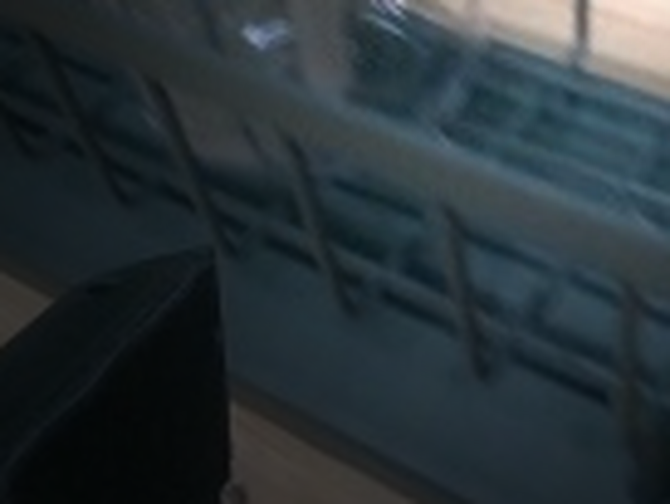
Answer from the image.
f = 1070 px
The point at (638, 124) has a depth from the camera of 0.22 m.
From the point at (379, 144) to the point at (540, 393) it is 0.08 m.
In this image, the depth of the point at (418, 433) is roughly 0.20 m.
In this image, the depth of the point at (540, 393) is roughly 0.20 m.
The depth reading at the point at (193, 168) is 0.21 m.
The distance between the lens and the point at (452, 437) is 0.20 m.
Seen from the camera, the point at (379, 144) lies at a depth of 0.14 m.
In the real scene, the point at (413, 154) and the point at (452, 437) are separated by 0.08 m, point to point.
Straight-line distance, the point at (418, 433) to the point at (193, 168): 0.07 m.
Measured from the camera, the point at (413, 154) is 0.14 m away.
